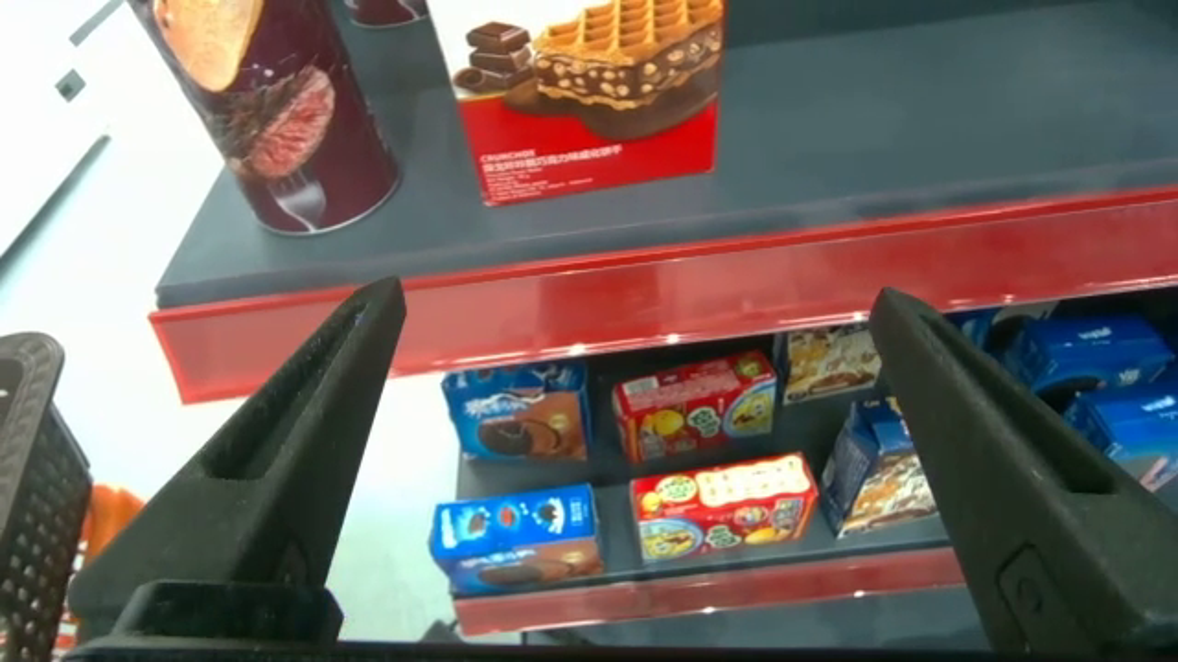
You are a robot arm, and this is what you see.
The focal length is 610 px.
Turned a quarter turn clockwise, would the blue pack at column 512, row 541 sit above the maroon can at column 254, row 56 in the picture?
No.
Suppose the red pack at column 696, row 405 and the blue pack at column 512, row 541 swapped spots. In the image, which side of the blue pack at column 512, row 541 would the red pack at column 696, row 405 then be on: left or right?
Left.
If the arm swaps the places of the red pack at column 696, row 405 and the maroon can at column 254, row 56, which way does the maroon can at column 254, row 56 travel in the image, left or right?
Right.
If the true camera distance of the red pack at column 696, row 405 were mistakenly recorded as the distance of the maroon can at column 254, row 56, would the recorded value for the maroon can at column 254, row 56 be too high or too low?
Too high.
